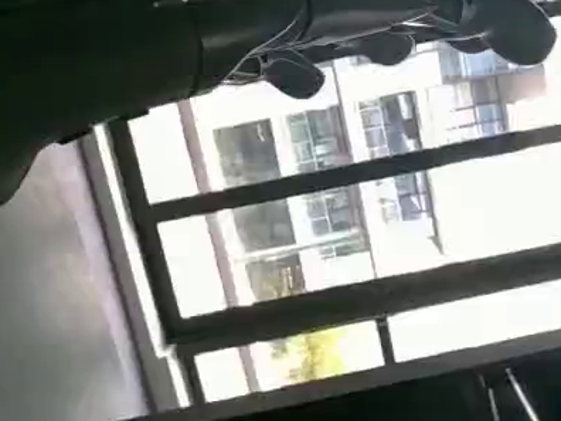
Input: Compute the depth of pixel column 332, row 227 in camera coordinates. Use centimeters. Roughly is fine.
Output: Roughly 283 centimeters.
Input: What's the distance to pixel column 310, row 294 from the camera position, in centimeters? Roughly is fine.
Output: Roughly 290 centimeters.
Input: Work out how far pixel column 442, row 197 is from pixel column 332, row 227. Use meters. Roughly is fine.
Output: Roughly 0.53 meters.
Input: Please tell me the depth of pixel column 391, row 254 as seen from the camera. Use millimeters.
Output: Roughly 2786 millimeters.
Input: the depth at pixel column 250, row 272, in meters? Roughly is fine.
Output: Roughly 2.95 meters.
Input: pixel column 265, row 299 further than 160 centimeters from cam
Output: Yes.
